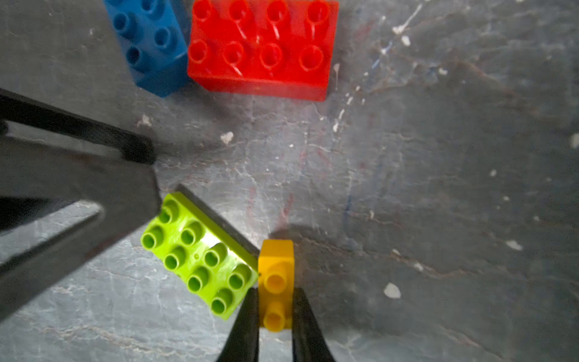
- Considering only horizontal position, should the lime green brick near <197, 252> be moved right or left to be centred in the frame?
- Right
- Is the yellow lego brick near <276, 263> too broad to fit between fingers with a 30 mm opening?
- Nope
